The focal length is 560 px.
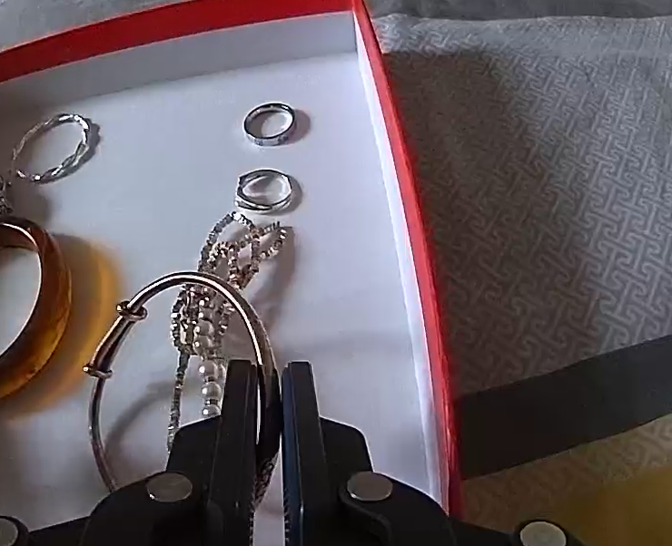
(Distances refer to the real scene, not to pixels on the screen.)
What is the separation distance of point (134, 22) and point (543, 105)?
17.5cm

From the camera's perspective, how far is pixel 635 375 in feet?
0.480

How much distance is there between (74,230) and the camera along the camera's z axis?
193 mm

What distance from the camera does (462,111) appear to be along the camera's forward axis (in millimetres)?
212

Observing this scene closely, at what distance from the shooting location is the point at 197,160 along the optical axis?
0.208m

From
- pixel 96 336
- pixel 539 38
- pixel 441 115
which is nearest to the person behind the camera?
pixel 96 336

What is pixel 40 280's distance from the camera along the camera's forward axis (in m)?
0.168

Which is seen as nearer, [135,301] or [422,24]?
[135,301]

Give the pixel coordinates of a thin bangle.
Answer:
[164, 342]

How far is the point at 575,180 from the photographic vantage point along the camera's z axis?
18.9 cm

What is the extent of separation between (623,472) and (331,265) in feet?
0.358

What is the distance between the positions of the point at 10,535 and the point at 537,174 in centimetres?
18.9

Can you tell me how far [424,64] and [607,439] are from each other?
169 mm

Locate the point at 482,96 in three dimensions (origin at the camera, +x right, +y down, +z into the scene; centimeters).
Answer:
(6.2, -7.1, 21.7)

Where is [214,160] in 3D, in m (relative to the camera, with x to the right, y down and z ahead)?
(-0.046, -0.043, 0.207)

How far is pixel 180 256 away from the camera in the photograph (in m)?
0.184

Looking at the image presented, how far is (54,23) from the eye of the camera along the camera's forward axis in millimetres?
299

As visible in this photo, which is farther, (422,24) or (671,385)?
(422,24)
